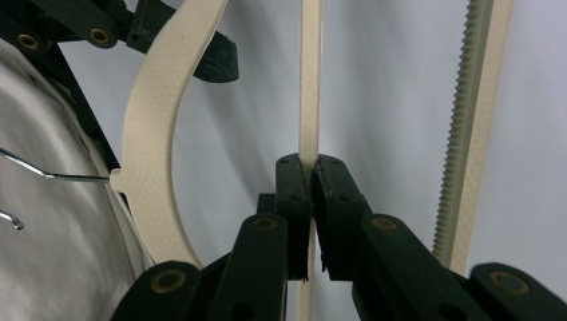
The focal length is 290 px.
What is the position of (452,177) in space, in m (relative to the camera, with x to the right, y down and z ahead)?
(0.049, 0.005, 0.083)

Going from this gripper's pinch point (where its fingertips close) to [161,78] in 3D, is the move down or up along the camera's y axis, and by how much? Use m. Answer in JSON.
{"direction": "up", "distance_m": 0.029}

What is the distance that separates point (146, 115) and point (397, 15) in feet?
0.423

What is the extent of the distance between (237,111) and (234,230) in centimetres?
7.3

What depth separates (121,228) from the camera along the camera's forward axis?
8.98 inches

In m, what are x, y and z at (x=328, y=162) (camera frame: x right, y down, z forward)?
(0.014, 0.001, 0.091)

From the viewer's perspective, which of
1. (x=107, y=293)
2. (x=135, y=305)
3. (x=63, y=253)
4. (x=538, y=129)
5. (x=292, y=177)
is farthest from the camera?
(x=107, y=293)

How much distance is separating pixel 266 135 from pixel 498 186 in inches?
4.96

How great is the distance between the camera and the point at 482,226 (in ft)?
0.512

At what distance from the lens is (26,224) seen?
0.596 feet

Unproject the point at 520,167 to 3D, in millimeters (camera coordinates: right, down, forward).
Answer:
(122, 4, 148)

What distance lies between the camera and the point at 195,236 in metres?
0.185

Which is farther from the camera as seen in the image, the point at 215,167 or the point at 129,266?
the point at 129,266

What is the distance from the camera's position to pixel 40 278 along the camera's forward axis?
0.181 metres

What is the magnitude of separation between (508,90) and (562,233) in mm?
80

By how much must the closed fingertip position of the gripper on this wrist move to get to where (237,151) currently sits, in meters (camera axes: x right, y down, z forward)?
(-0.036, -0.011, 0.058)

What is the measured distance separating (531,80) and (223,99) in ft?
0.514

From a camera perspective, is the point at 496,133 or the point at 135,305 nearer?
the point at 135,305

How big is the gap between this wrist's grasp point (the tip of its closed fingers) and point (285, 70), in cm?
7.2

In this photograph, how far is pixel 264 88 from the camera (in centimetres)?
16.1

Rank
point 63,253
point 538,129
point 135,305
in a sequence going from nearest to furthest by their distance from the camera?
1. point 135,305
2. point 538,129
3. point 63,253

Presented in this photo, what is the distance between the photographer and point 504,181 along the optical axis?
0.493ft

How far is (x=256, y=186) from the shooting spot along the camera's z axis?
17.3cm

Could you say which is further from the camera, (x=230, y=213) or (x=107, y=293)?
(x=107, y=293)

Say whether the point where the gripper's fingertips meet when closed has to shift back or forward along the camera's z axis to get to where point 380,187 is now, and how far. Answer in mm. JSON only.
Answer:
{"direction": "forward", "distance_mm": 49}

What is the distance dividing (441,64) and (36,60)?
26.4 cm

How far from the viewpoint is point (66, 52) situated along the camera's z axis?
0.175 m
